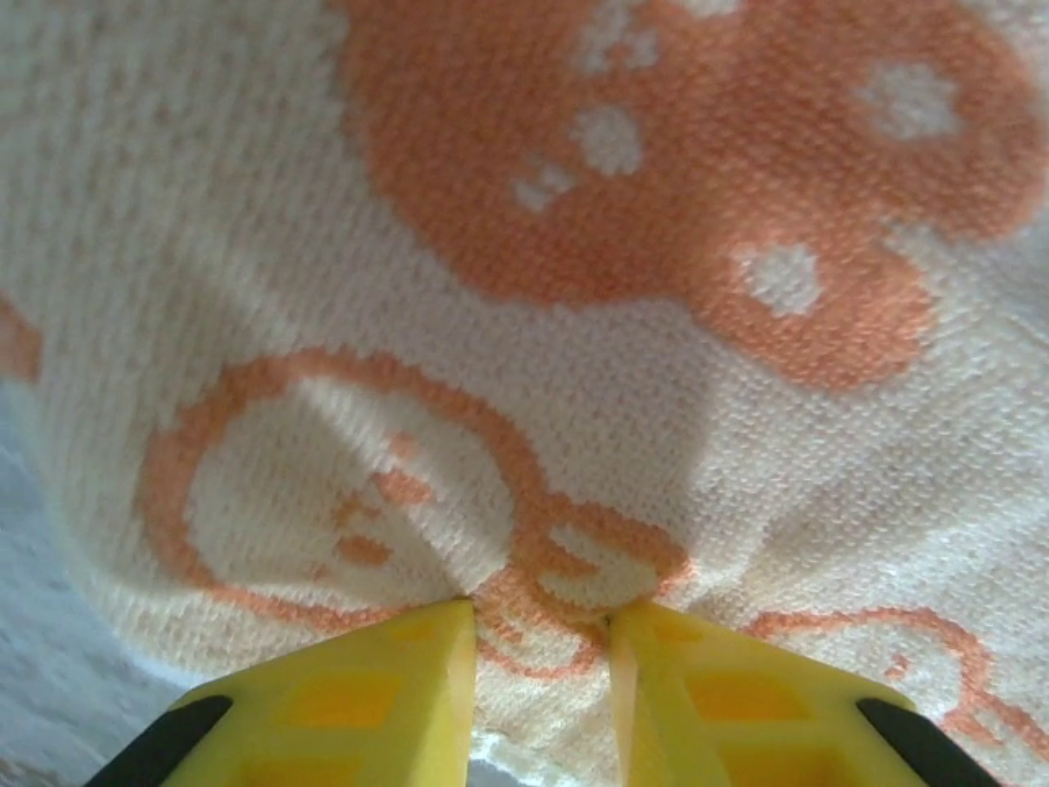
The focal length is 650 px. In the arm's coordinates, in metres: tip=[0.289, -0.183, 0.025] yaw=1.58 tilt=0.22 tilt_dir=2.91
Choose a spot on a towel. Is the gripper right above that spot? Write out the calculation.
Towel: pixel (554, 312)
Going straight down, the gripper lands at: (540, 626)
Offset right in the picture ≈ 0.002 m
Offset up in the picture ≈ 0.047 m
Picture right, in the arm's axes = (cos(yaw), sin(yaw)) = (cos(1.58), sin(1.58)) = (-0.009, 1.000)
Picture up, in the arm's axes = (-sin(yaw), cos(yaw)) = (-1.000, -0.009)
Move = offset right * picture right + offset up * picture up = 0.002 * (-0.009, 1.000) + 0.047 * (-1.000, -0.009) = (-0.047, 0.002) m
New position = tip + move = (0.289, -0.183) + (-0.047, 0.002) = (0.242, -0.181) m
Length of the move = sqrt((-0.047)^2 + 0.002^2) = 0.047 m
Lined up (within 0.02 m)? 0.047 >= 0.02, so no
